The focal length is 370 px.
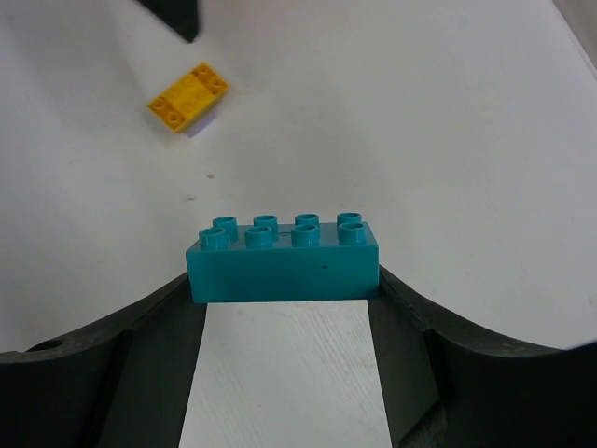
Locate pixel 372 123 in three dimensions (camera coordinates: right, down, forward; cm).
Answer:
(7.4, -10.6, 37.8)

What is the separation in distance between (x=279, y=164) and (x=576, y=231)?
0.34 m

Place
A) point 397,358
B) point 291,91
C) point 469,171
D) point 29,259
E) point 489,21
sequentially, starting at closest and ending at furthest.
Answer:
point 397,358, point 29,259, point 291,91, point 469,171, point 489,21

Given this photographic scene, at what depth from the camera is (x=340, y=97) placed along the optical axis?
376 millimetres

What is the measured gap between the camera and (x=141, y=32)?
34.3 cm

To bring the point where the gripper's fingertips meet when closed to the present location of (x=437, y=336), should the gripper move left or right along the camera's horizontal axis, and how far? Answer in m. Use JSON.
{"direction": "right", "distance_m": 0.034}

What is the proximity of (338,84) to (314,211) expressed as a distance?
0.14m

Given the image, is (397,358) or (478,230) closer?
(397,358)

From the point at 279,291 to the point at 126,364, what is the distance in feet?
0.18

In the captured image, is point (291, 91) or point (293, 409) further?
point (291, 91)

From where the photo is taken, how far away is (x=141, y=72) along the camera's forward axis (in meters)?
0.34

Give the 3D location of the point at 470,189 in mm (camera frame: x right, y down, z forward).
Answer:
(181, -39, 390)

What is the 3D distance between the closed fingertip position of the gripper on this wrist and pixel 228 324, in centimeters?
18.5

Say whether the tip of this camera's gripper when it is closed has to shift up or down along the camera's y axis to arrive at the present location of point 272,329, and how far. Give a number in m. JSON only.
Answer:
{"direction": "down", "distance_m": 0.070}

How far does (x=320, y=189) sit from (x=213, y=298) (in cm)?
24.0

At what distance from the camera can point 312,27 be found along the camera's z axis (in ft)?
1.26

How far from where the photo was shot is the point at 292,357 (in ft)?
1.05

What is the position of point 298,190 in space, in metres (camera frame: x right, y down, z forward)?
(-0.002, -0.034, 0.348)

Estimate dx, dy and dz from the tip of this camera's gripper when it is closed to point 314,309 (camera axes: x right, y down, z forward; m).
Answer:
(0.018, 0.055, 0.183)

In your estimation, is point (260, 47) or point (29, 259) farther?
point (260, 47)

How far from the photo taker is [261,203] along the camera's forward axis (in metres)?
0.34

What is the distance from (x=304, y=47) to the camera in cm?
37.7

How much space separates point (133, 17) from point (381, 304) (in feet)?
1.20

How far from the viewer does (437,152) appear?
0.39 metres

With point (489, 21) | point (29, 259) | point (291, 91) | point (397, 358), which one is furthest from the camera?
point (489, 21)

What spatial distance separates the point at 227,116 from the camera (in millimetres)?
347

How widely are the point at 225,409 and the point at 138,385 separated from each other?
245mm
